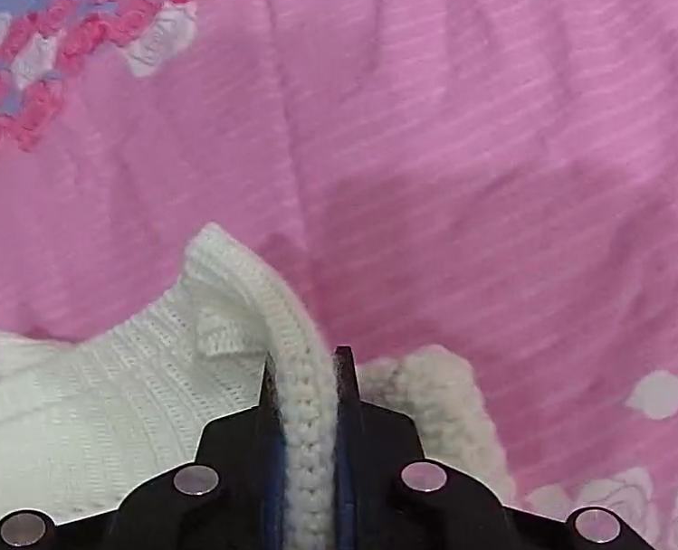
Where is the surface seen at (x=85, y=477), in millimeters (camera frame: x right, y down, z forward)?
(-76, 63, 151)

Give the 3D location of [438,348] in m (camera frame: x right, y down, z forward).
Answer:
(0.023, 0.017, 0.127)

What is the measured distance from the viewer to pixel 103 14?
8.66 inches

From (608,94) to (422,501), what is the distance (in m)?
0.111

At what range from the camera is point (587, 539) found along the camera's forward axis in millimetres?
68

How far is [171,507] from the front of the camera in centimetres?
7.4

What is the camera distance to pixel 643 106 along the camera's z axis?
0.125m

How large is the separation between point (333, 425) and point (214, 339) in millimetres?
48

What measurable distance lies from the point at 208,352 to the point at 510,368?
74 millimetres

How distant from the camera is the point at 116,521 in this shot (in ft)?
0.228

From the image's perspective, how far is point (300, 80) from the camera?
166 mm

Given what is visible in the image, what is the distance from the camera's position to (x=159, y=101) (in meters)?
0.187

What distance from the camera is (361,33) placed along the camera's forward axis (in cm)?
16.3

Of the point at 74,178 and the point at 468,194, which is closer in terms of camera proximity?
the point at 468,194

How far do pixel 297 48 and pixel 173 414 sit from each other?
11.8 cm

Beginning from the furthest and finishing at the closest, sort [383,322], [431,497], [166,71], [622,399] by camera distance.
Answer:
[166,71]
[383,322]
[622,399]
[431,497]

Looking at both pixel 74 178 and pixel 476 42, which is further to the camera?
pixel 74 178

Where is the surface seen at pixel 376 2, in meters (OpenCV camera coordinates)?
(0.013, -0.086, 0.164)

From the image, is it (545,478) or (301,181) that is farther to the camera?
(301,181)

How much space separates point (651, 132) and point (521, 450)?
83mm

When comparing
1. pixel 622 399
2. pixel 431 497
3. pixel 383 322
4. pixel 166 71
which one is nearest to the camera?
pixel 431 497

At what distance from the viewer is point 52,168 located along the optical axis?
20.0 centimetres

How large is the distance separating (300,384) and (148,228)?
91 mm
